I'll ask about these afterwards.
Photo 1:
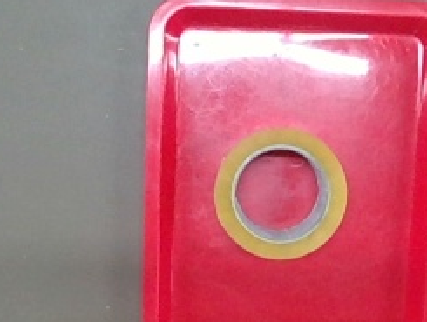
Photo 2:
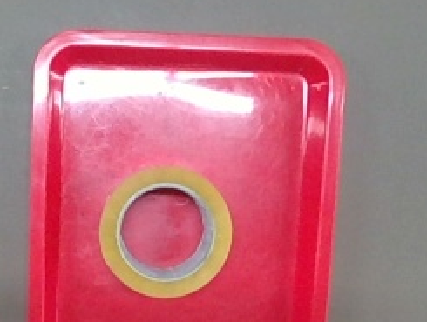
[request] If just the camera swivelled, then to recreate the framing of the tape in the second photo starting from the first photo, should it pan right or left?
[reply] right
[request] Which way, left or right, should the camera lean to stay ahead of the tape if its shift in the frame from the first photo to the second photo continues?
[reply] left
